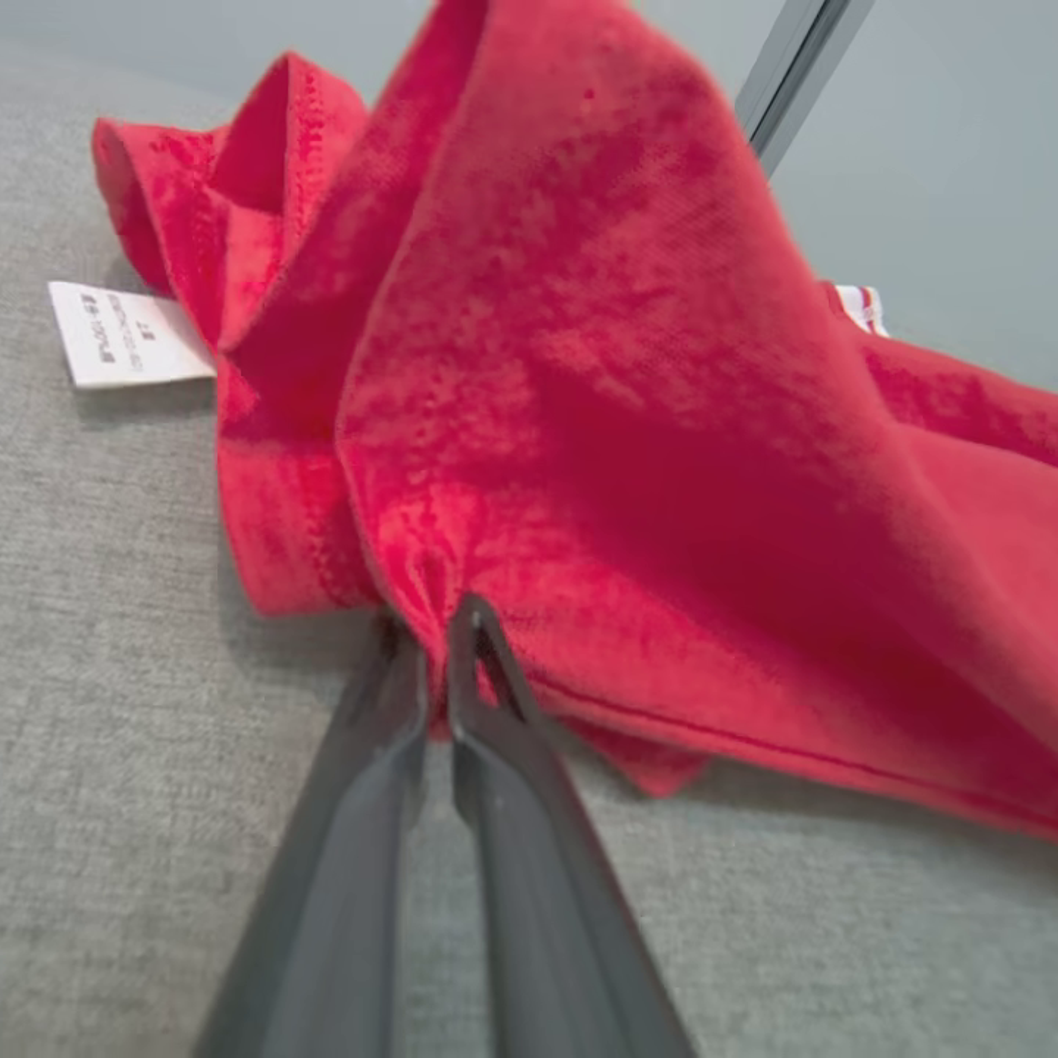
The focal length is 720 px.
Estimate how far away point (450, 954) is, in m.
0.098
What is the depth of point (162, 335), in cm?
15.1
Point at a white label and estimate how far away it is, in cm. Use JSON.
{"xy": [122, 335], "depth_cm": 14.7}
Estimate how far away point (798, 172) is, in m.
0.616
